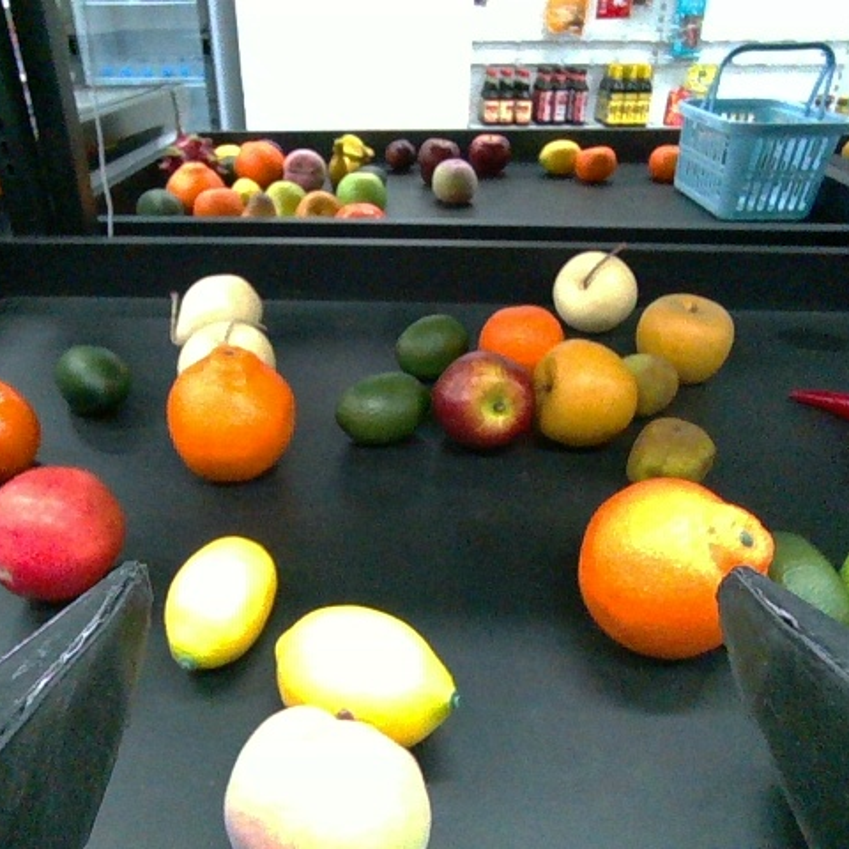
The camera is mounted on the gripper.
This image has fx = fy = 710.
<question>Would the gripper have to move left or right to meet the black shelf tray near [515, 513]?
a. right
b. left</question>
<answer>a. right</answer>
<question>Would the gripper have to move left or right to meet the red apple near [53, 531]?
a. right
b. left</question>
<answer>b. left</answer>
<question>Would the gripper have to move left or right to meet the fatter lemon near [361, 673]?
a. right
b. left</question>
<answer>b. left</answer>
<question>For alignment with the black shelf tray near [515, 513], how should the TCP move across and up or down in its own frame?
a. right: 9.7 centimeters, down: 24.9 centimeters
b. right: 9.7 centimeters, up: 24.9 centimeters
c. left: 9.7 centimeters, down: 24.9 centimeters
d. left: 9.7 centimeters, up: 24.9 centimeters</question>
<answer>a. right: 9.7 centimeters, down: 24.9 centimeters</answer>
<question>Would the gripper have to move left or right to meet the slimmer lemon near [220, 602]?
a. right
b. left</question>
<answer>b. left</answer>
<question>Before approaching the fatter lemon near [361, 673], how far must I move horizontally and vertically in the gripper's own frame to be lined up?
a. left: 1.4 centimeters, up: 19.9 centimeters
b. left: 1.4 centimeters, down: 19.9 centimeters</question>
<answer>b. left: 1.4 centimeters, down: 19.9 centimeters</answer>
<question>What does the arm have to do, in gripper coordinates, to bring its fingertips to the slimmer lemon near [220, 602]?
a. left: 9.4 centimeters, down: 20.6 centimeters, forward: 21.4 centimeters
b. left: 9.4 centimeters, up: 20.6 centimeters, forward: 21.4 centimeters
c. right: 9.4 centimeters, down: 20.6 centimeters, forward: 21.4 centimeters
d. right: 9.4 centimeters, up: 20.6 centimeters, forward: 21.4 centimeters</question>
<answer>a. left: 9.4 centimeters, down: 20.6 centimeters, forward: 21.4 centimeters</answer>
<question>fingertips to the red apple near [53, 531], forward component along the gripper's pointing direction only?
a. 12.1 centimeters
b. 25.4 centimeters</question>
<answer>b. 25.4 centimeters</answer>
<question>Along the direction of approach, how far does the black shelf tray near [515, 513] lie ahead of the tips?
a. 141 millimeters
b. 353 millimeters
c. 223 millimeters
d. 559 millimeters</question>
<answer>b. 353 millimeters</answer>
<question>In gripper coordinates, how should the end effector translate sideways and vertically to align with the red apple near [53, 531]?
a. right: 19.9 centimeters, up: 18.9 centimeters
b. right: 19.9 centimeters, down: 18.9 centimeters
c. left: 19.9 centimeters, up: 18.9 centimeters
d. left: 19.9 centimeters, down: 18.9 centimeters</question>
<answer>d. left: 19.9 centimeters, down: 18.9 centimeters</answer>
